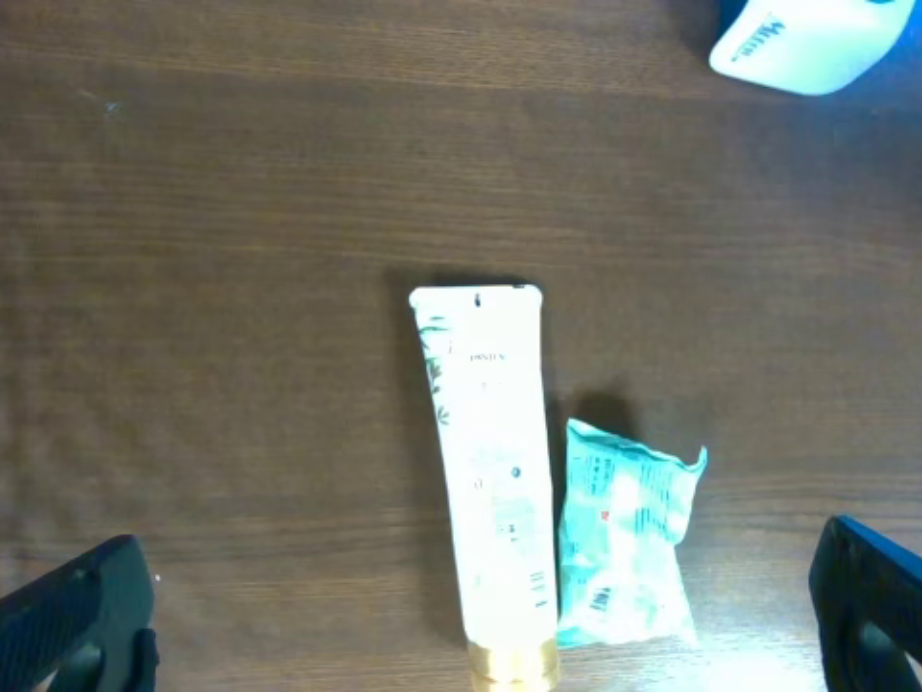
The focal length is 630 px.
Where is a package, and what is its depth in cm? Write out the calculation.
Location: (625, 606)
Edge pixels: (623, 643), (636, 443)
Size in the image = √((636 − 623)² + (643 − 443)²) = 200 px
Actual size ≈ 11.4 cm
Depth = focal length × actual size / size in the image = 630 × 11.4 / 200 = 35.9 cm
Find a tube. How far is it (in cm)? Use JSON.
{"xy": [479, 320], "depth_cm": 34.1}
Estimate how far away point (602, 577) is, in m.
0.339
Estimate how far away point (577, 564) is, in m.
0.343
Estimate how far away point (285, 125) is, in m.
0.349
